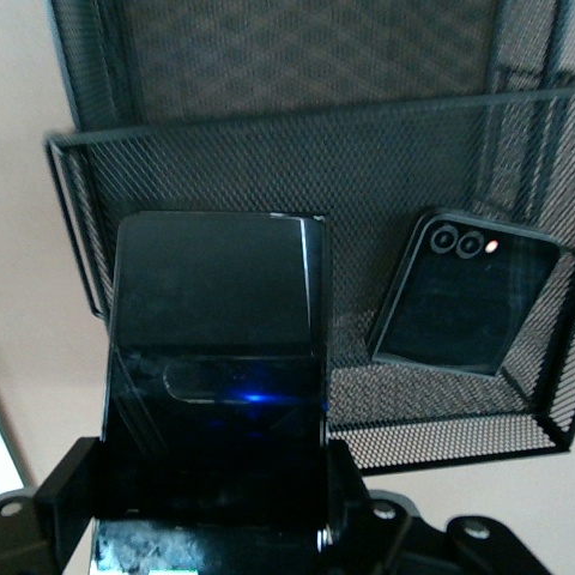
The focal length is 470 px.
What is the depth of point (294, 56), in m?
0.299
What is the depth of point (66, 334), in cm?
38.9
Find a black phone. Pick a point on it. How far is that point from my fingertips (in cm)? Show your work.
Where the fingertips would meet: at (215, 458), depth ~ 16.4 cm
Black phone: at (473, 274), depth ~ 22.4 cm
Forward = object depth - fingertip depth = 22.4 - 16.4 = 6.0 cm
Right of the fingertips ~ 12.1 cm
Down from the fingertips ~ -6.7 cm
Distance = sqrt(forward**2 + right**2 + down**2) = sqrt(6.0**2 + 12.1**2 + (-6.7)**2) = 15.1 cm
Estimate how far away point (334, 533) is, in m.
0.124
